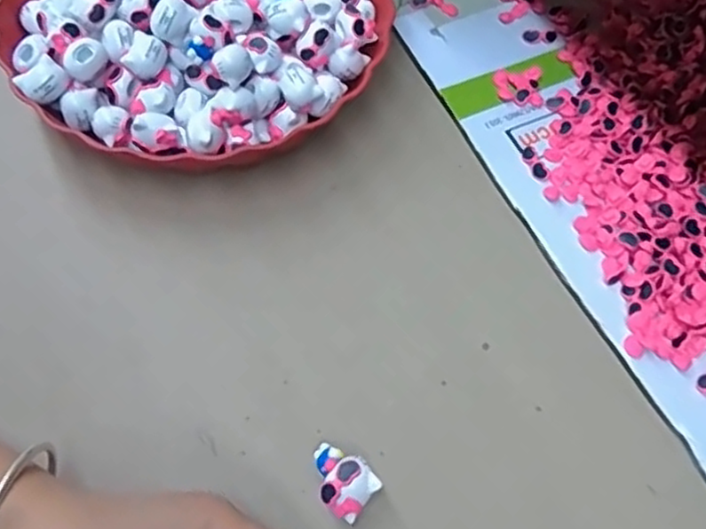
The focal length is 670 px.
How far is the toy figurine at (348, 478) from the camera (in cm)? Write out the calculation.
Edge pixels: (315, 449), (374, 496)
Physical size ≈ 3.6 cm
Size in the image = √((374 - 315)² + (496 - 449)²) = 75 px
Depth = focal length · physical size / size in the image = 670 · 3.6 / 75 = 32.2 cm
